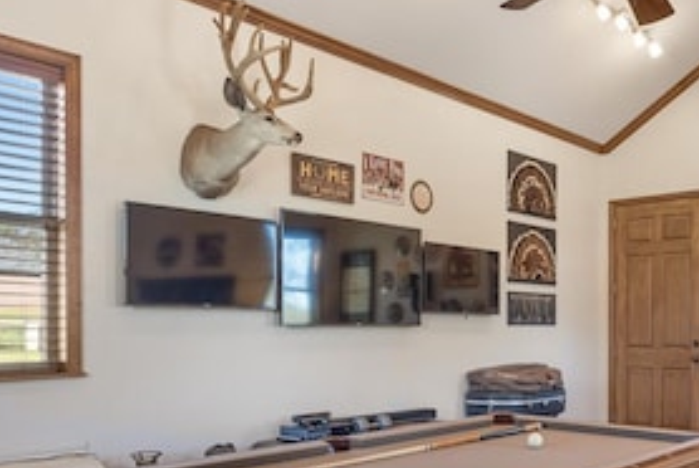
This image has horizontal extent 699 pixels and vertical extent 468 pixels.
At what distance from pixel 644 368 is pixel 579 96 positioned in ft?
8.54

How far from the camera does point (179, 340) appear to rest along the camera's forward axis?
406cm

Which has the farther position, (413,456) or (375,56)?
(375,56)

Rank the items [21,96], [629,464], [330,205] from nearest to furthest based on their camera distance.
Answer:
[629,464], [21,96], [330,205]

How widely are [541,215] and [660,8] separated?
2.81 m

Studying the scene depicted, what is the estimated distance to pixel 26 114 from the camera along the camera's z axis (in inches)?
148

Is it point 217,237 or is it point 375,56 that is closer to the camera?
point 217,237

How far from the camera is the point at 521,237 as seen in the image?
6239mm

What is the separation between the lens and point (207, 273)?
4138 mm

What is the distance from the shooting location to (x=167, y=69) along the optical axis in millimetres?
4179

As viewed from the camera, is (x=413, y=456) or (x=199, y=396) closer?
(x=413, y=456)

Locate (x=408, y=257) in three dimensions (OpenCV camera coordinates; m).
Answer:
(0.43, 0.18, 5.18)

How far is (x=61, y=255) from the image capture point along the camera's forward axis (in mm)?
3745

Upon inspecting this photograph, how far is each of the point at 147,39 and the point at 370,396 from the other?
2482 mm

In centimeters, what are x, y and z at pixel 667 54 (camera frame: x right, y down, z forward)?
(271, -151, 618)

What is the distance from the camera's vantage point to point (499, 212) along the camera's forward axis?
19.8 ft

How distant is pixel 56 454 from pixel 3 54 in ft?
5.93

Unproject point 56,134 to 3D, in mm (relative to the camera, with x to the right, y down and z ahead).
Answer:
(-1343, -436, 3820)

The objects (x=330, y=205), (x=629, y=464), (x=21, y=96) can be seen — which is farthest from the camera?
(x=330, y=205)

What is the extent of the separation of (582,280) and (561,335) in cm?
64

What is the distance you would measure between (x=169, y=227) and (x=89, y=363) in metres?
0.79

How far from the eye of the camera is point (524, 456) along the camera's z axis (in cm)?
240

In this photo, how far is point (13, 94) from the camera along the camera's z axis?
3.72 metres
